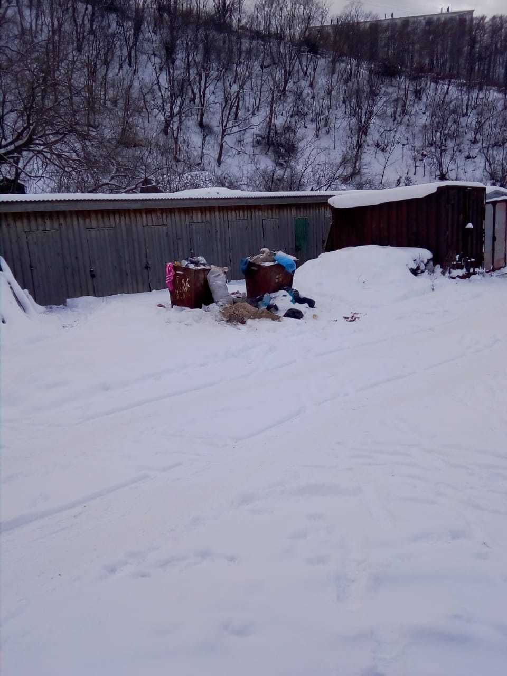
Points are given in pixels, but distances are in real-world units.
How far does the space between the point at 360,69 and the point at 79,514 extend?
151ft

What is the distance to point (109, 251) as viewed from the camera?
1177 cm

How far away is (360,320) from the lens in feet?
28.6

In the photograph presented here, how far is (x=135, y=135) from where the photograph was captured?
22.6m

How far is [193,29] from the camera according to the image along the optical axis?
35.4 meters

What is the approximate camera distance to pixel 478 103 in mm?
39094

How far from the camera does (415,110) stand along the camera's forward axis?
39062mm

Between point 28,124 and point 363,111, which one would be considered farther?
point 363,111

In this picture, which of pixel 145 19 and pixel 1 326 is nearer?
pixel 1 326

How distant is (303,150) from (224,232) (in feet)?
72.0

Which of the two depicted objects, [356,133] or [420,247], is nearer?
[420,247]

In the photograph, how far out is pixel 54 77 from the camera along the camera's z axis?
16.0 m

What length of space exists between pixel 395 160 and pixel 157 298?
29.7 metres

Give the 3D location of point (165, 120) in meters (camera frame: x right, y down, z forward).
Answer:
(-6.11, -15.04, 31.41)

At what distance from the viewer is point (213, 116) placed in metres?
33.5

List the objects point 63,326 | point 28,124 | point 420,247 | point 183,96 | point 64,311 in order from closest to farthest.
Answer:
point 63,326 < point 64,311 < point 420,247 < point 28,124 < point 183,96

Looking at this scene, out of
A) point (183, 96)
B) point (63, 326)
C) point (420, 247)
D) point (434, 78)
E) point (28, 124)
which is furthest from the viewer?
point (434, 78)

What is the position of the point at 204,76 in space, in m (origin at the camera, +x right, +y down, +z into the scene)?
(-3.64, -19.49, 33.88)

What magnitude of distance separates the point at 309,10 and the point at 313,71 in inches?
261

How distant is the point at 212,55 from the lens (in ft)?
114

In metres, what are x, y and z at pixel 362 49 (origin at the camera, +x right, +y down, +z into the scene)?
(10.01, -26.44, 41.75)

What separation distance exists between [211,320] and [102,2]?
1397 inches

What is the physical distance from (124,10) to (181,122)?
36.3ft
